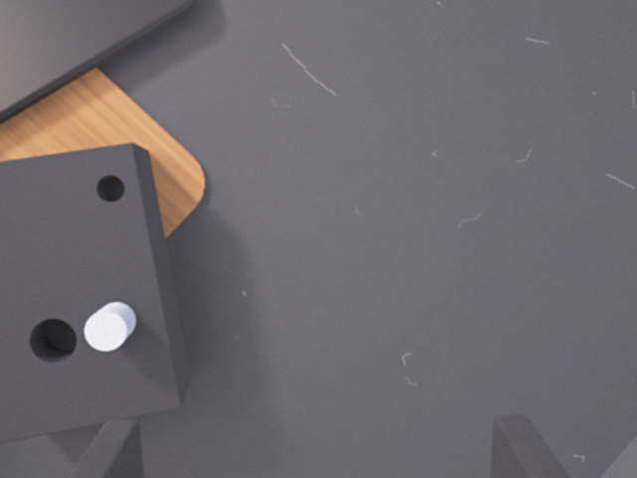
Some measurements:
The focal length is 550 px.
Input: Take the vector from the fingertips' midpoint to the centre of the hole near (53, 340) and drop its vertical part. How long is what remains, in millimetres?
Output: 82 mm
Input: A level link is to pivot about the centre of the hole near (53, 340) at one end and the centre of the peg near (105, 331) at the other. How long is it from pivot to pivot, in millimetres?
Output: 22 mm
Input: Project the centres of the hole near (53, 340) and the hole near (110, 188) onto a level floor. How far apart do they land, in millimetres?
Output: 56 mm
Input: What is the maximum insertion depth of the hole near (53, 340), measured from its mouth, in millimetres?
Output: 16 mm
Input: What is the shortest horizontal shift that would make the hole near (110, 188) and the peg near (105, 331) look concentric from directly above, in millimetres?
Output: 46 mm
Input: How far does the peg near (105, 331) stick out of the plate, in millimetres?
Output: 15 mm
